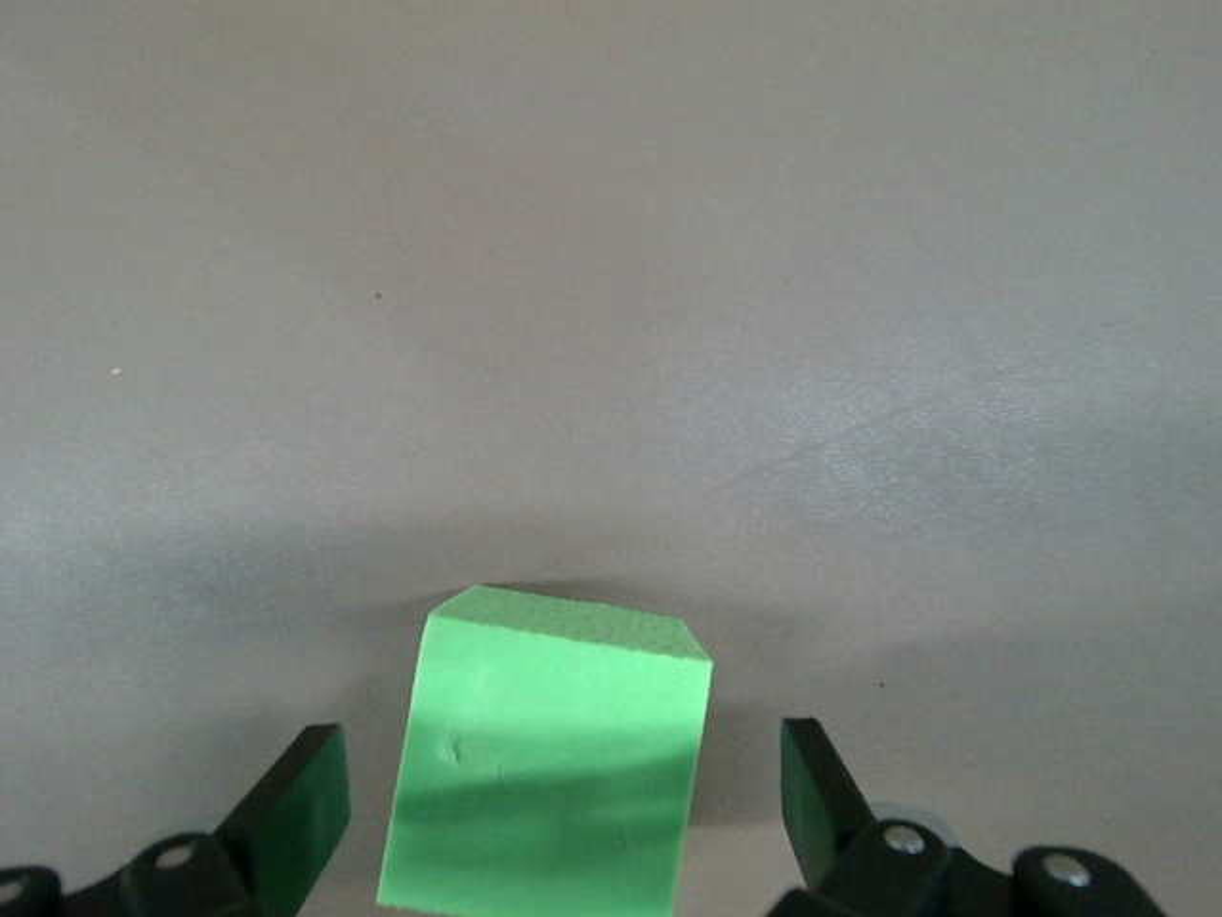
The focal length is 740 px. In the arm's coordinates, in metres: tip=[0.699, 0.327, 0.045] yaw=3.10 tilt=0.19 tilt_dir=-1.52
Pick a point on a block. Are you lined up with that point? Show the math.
Block: at (550, 755)
Going straight down, the gripper lands at: (567, 730)
Offset right in the image ≈ -0.002 m
Offset up in the image ≈ 0.001 m
Image right, in the arm's axes = (cos(yaw), sin(yaw)) = (cos(3.10), sin(3.10)) = (-0.999, 0.042)
Image up, in the arm's axes = (-sin(yaw), cos(yaw)) = (-0.042, -0.999)
Move = offset right * image right + offset up * image up = -0.002 * (-0.999, 0.042) + 0.001 * (-0.042, -0.999) = (0.002, -0.001) m
New position = tip + move = (0.699, 0.327) + (0.002, -0.001) = (0.701, 0.326) m
Distance to move = sqrt(0.002^2 + (-0.001)^2) = 0.002 m
Lined up (within 0.02 m)? 0.002 < 0.02, so yes
